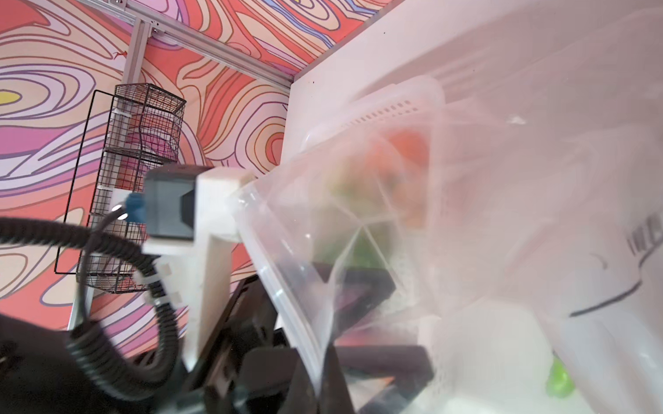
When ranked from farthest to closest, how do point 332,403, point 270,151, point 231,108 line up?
point 270,151 → point 231,108 → point 332,403

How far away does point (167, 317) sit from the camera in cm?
14.5

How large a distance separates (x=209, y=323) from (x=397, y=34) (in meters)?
0.506

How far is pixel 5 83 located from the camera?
52.6cm

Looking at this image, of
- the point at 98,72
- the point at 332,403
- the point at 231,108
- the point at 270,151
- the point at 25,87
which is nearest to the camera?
the point at 332,403

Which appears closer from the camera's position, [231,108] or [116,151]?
[116,151]

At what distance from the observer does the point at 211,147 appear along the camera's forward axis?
2.444 ft

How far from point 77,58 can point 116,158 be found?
214 millimetres

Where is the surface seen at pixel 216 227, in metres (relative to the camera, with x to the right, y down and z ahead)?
(-0.052, 0.008, 0.131)

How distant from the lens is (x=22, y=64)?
1.767 ft

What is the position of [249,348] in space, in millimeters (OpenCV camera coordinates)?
(-42, 67, 152)

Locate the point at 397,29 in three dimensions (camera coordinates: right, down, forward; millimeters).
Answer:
(112, -285, 494)

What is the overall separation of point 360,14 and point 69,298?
0.792m

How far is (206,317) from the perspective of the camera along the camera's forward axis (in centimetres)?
14.5

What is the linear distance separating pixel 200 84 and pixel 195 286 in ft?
2.404

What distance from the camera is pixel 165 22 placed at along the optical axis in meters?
0.662

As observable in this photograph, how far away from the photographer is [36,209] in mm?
552

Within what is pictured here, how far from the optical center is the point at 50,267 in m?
0.563

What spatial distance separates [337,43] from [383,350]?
692 mm

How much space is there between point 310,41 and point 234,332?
0.689 metres

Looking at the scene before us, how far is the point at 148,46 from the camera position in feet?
2.179

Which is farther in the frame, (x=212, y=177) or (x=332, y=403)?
(x=212, y=177)
